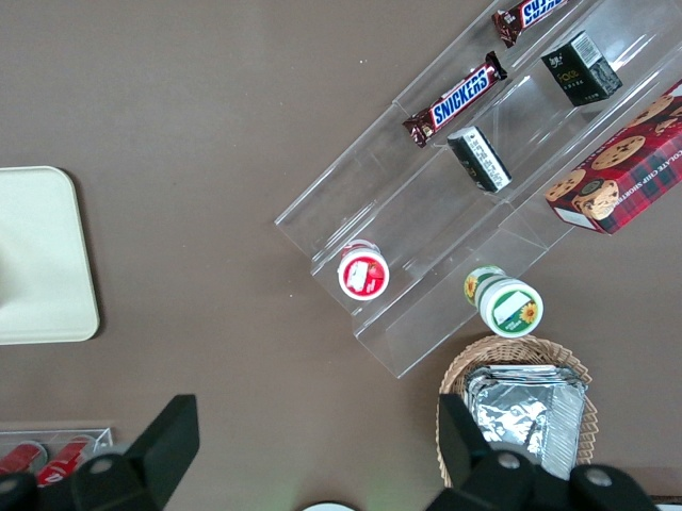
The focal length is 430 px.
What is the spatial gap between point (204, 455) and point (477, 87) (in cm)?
66.8

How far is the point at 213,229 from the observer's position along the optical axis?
1.978ft

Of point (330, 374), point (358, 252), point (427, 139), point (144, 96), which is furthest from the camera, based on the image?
point (330, 374)

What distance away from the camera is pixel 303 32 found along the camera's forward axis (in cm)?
54.5

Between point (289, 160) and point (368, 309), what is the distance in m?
0.232

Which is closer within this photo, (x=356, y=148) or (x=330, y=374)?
(x=356, y=148)

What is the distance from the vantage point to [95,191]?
590 millimetres

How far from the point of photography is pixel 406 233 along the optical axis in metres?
0.604

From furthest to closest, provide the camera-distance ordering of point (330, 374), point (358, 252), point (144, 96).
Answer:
point (330, 374) → point (144, 96) → point (358, 252)

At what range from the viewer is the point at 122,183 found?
1.929 ft

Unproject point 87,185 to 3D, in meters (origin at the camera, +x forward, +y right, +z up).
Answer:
(0.587, -0.358, 0.092)

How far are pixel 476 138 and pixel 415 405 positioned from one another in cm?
43.8

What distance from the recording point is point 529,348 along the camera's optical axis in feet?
2.039

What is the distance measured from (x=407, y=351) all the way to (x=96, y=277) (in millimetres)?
458

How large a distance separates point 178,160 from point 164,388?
1.155ft

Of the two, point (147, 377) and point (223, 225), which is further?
point (147, 377)

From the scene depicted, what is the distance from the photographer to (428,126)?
1.611 ft

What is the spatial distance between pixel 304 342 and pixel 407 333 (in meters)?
0.169

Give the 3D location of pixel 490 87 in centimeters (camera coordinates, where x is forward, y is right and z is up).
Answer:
(51.0, 17.2, 19.8)

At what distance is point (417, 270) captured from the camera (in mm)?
604

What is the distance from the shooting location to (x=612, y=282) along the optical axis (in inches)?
24.61

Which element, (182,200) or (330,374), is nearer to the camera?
(182,200)

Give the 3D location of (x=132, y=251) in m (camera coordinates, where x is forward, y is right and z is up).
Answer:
(0.610, -0.308, 0.001)
